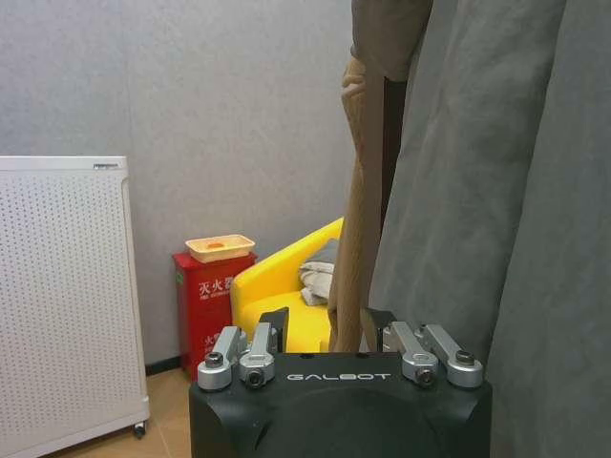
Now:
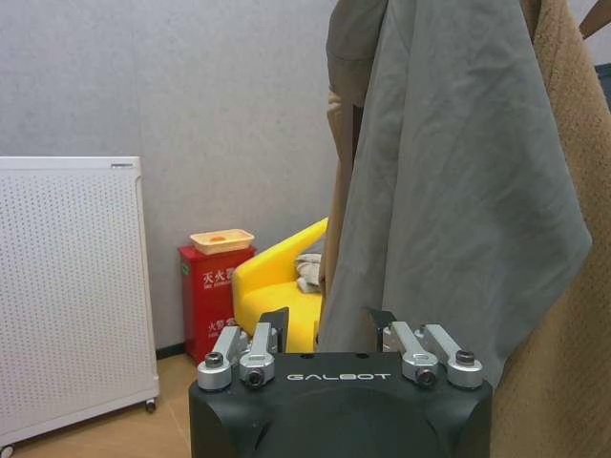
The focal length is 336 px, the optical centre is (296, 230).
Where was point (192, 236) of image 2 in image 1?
[187, 242]
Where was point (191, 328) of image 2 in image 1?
[186, 342]
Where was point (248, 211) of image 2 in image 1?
[249, 215]
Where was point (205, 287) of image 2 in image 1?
[202, 298]
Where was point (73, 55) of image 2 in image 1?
[55, 45]
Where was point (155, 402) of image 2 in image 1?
[144, 426]
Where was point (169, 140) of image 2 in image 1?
[162, 138]
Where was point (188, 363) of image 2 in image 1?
[182, 379]
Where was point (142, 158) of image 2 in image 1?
[132, 158]
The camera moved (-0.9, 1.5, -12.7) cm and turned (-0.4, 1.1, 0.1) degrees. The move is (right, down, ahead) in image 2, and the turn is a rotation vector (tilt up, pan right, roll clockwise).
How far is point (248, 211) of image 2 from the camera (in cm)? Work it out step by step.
In image 1: (249, 215)
Lens distortion: small
Corrected for the turn = (249, 215) rotated by (0.4, -1.1, -0.1) degrees = (242, 213)
Parallax in x = 242 - 248 = -6 px, too small to triangulate
Estimated depth: about 170.8 cm
